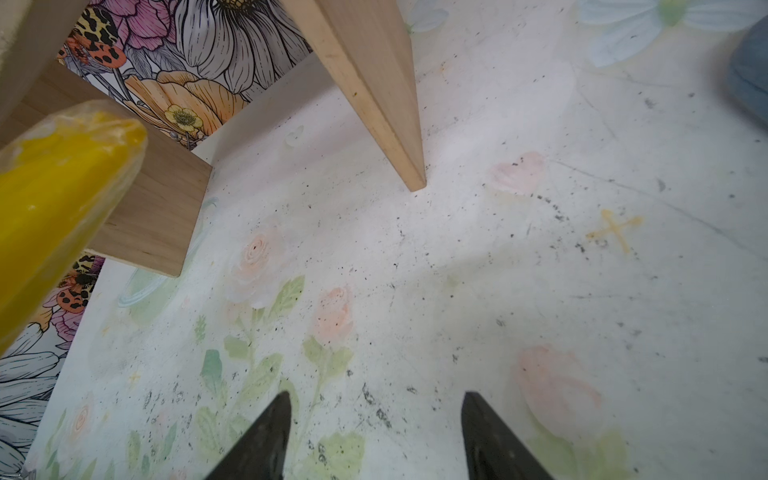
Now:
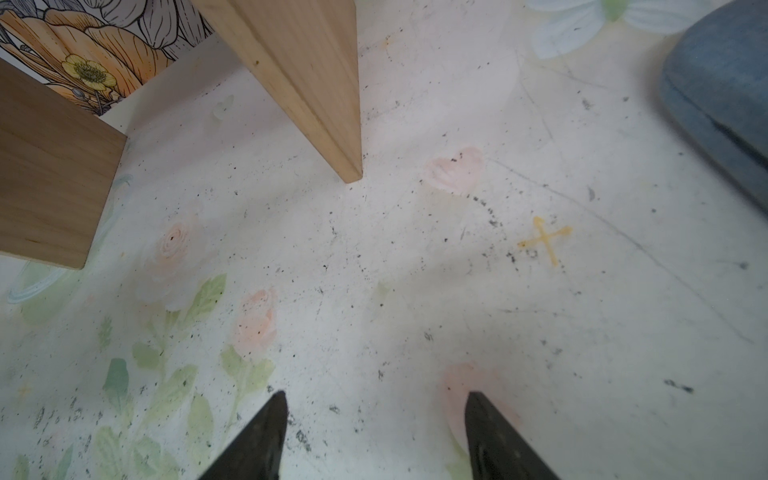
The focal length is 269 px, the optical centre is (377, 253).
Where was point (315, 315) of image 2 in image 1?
[388, 307]
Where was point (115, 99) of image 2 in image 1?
[201, 137]
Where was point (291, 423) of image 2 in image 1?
[371, 402]
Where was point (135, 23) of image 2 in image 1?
[221, 75]
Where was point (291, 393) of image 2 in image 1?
[369, 376]
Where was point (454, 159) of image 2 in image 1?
[515, 163]
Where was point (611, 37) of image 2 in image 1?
[671, 40]
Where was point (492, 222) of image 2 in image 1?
[558, 217]
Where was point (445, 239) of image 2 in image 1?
[511, 235]
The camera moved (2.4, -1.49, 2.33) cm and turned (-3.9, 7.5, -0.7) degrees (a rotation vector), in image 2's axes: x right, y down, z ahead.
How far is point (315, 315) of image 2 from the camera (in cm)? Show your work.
Same point in image 1: (388, 307)
Lens distortion: small
With the camera's turn undone = (388, 307) rotated by (3.9, -7.5, 0.7) degrees = (352, 288)
Parallax in x = 352 - 315 = 37 px
Pixels from centre = 352 - 377 = -25 px
Depth = (focal length * move right - pixels from centre * move ahead) / parallax = (269 * 2.4 - (-25) * 2.33) / 37 = (645.6 - (-58.25)) / 37 = 703.85 / 37 = 19.0 cm
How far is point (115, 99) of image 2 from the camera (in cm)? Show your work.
Same point in image 1: (201, 137)
Lens distortion: small, but non-square pixels can throw off triangulation
Estimated depth ~ 49.4 cm
